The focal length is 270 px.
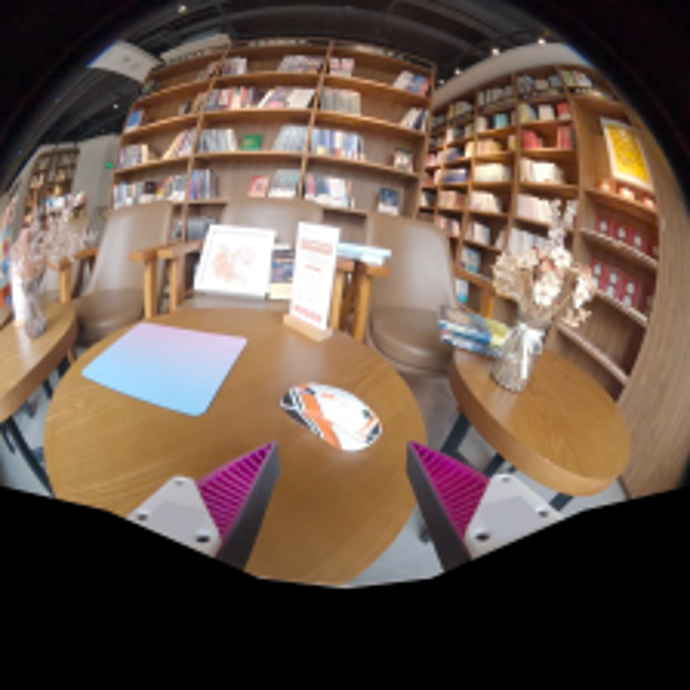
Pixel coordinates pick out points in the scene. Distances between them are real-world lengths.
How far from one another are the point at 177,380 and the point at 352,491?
0.28 metres

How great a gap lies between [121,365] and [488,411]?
0.61 meters

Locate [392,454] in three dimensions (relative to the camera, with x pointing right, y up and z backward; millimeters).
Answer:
(55, -128, -291)

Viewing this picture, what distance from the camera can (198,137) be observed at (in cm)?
126.5

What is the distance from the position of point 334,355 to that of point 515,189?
2411mm

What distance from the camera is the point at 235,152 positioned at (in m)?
1.41

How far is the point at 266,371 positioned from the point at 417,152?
2.09 meters

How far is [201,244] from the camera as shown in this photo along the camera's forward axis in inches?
35.81

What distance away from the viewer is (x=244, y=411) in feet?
1.03

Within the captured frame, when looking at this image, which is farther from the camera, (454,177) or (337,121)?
(454,177)

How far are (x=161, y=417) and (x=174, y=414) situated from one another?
18 millimetres

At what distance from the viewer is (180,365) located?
0.36 m

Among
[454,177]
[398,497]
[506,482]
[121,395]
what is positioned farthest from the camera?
[454,177]

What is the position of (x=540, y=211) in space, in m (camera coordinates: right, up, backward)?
(1.554, 1.057, -1.505)

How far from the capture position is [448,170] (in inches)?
112.91

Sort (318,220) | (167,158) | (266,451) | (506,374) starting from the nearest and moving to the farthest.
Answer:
(266,451) < (506,374) < (318,220) < (167,158)

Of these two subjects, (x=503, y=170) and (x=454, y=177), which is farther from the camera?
(x=454, y=177)

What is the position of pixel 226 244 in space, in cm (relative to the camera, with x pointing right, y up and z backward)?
(-47.1, 39.3, -94.7)

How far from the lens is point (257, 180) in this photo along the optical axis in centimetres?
173.4

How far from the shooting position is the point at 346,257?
0.80 metres

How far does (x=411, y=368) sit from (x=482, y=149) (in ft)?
9.42

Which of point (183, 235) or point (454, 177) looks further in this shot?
point (454, 177)

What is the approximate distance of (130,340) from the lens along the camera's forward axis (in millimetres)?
382
